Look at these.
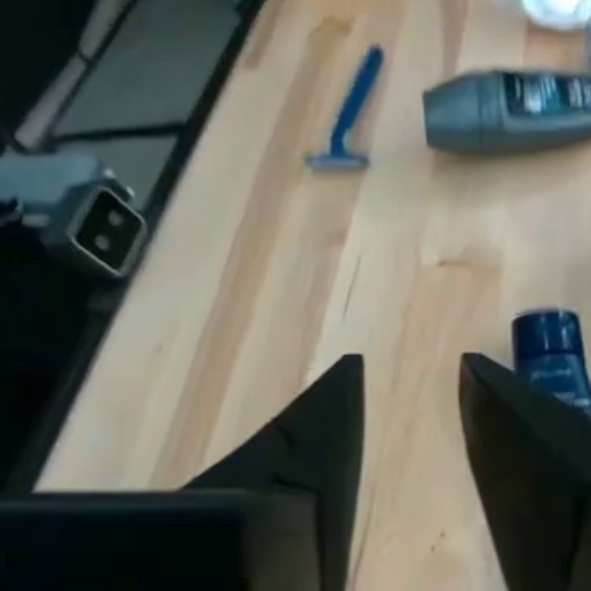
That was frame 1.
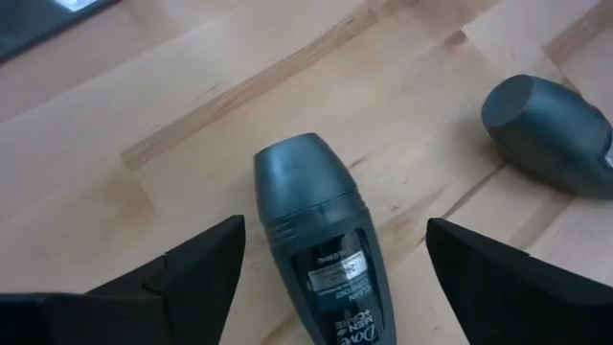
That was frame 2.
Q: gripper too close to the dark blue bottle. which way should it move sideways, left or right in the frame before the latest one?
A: left
